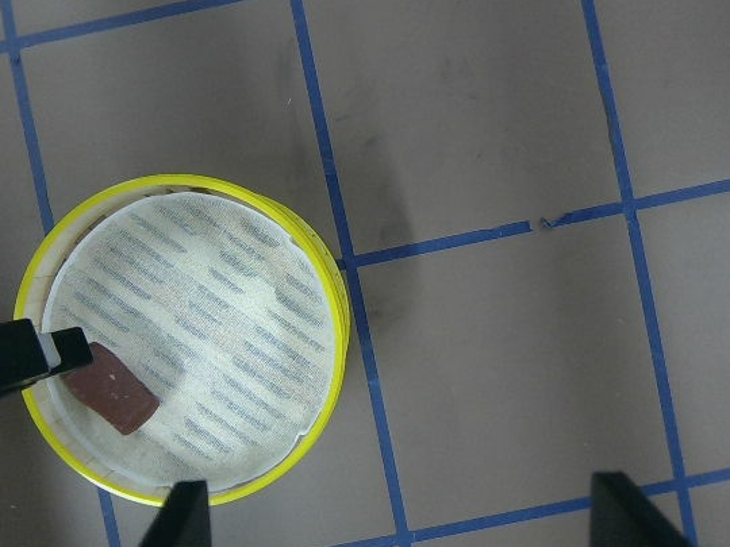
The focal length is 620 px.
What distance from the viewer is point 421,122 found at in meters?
0.520

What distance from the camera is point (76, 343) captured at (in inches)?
12.91

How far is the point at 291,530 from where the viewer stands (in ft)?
1.766

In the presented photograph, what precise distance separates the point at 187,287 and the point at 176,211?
2.12 inches

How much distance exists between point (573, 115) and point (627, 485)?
437 millimetres

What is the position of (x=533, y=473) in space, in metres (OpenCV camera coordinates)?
(0.142, 0.169, 0.536)

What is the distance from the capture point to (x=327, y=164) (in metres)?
0.522

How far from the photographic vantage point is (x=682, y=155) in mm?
521

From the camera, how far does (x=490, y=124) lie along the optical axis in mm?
520

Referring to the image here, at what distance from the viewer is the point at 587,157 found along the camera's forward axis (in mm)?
521

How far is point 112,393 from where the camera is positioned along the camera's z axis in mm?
408

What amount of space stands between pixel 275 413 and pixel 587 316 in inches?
10.69

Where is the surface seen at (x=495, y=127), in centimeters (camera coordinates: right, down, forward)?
(10.9, -12.2, 52.0)

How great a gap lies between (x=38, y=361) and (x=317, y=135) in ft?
0.999

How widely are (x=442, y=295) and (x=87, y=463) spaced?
0.296m

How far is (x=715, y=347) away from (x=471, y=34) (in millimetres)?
333

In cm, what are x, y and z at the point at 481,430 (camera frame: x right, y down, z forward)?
(9.9, 13.3, 53.4)

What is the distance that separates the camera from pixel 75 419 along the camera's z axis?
1.435 feet
